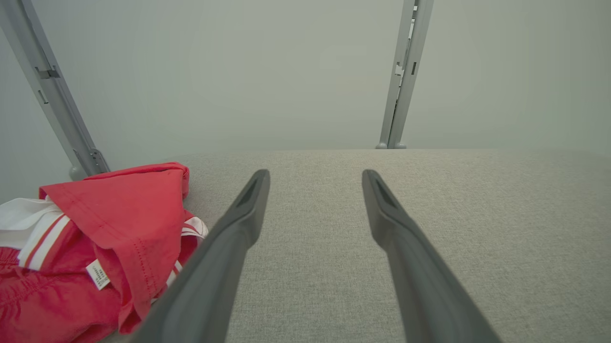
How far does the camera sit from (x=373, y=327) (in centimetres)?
20.1

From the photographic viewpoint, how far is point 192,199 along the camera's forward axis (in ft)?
1.135

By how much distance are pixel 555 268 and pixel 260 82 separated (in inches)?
27.55

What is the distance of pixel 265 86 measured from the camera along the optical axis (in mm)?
693

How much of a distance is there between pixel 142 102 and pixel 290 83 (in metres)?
0.455

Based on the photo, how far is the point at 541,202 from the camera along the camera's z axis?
333 mm

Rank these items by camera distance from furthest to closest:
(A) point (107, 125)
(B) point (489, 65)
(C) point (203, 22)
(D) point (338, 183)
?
1. (A) point (107, 125)
2. (B) point (489, 65)
3. (C) point (203, 22)
4. (D) point (338, 183)

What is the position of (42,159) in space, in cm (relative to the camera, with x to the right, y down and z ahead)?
(-66.7, -1.0, 56.0)

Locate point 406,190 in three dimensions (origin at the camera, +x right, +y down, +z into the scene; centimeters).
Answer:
(15.5, 4.1, 35.4)

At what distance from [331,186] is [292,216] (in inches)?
3.49

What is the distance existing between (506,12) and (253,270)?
0.873 metres

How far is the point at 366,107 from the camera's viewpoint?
73.7 centimetres

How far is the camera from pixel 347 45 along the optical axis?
0.643 m

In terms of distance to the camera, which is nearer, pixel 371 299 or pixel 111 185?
pixel 371 299

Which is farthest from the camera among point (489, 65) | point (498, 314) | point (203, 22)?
point (489, 65)

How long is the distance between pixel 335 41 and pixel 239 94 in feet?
1.039

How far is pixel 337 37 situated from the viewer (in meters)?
0.632

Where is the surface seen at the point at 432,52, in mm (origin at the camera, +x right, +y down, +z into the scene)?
(365, -320, 656)

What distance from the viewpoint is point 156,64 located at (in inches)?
25.56

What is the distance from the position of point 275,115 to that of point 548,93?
87.3cm

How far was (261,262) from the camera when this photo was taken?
25.3cm

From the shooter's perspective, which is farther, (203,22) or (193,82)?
(193,82)

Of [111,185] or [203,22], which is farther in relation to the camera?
[203,22]
